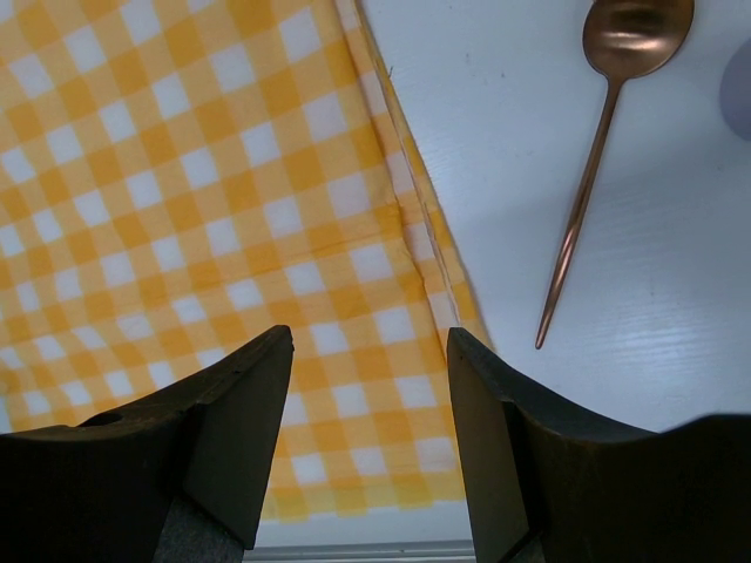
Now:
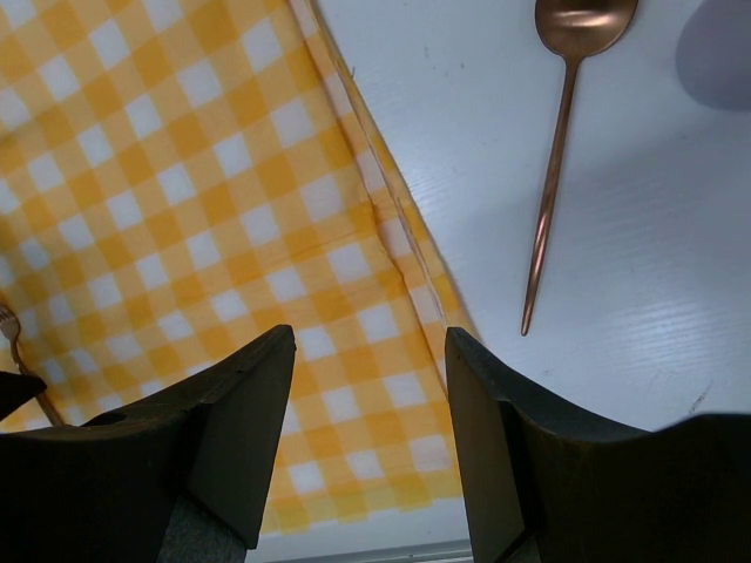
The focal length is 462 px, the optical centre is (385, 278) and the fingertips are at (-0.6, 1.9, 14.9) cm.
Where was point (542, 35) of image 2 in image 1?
[588, 53]
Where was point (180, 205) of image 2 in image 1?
[201, 190]
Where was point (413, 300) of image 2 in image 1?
[431, 305]
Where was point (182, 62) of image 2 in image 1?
[216, 45]
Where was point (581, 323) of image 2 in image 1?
[596, 339]
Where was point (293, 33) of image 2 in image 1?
[334, 26]
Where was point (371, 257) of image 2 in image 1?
[394, 259]
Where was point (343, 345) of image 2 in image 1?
[357, 343]
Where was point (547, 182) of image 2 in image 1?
[577, 199]
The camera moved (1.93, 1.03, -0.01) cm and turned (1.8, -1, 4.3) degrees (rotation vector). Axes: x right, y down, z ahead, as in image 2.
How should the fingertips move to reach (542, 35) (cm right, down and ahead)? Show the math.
Same point in image 1: (588, 53)
Lens distortion: small
With the camera's turn undone = (588, 53) rotated by (-1.8, 1, -4.3) degrees = (578, 54)
Shift in x = 578 - 542 = 36 px
Pixels from centre = 578 - 385 = 193 px
Depth = (focal length * move right - pixels from centre * move ahead) / shift = (462 * 1.93 - 193 * (-0.01)) / 36 = (891.66 - (-1.93)) / 36 = 893.59 / 36 = 24.8 cm
Right of the camera ≈ 8.5 cm
Down from the camera ≈ -13.2 cm
Offset = (right, down, depth) - fingertips = (8.5, -13.2, 24.8) - (-0.6, 1.9, 14.9) = (9.1, -15.1, 9.9) cm
Between the fingers? no
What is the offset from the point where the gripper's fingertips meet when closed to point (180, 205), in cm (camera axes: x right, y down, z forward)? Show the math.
Same point in image 1: (201, 190)
Lens distortion: small
With the camera's turn undone = (201, 190) rotated by (-1.8, 1, -4.3) degrees = (206, 219)
Shift in x = 206 - 180 = 26 px
Pixels from centre = 206 - 385 = -179 px
Depth = (focal length * move right - pixels from centre * move ahead) / shift = (462 * 1.93 - (-179) * (-0.01)) / 26 = (891.66 - 1.79) / 26 = 889.87 / 26 = 34.2 cm
Right of the camera ≈ -15.4 cm
Down from the camera ≈ -5.4 cm
Offset = (right, down, depth) - fingertips = (-15.4, -5.4, 34.2) - (-0.6, 1.9, 14.9) = (-14.8, -7.3, 19.3) cm
Between the fingers? no
